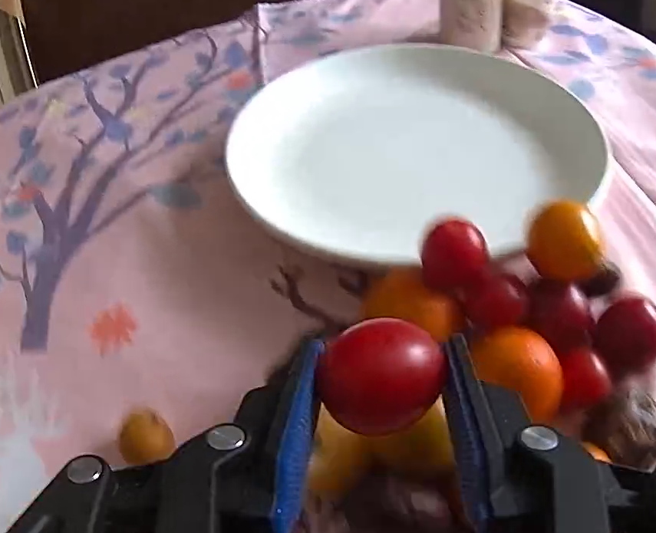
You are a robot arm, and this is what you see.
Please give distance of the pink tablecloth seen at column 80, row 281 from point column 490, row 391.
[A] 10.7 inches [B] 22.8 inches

A

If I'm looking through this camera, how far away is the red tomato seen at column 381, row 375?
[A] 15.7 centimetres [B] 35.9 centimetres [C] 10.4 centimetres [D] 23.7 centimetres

C

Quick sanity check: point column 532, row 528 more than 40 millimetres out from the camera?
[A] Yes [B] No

A

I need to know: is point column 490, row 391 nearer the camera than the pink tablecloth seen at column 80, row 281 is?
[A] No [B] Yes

B

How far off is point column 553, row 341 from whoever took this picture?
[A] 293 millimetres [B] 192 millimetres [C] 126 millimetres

B

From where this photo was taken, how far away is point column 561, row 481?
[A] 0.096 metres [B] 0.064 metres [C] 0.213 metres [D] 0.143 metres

B

